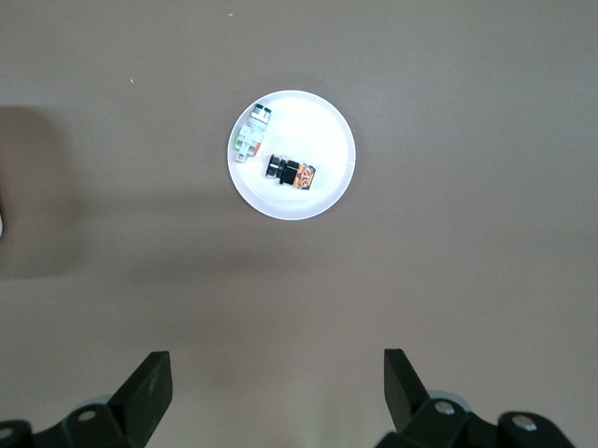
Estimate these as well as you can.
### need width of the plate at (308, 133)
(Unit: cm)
18.5 centimetres

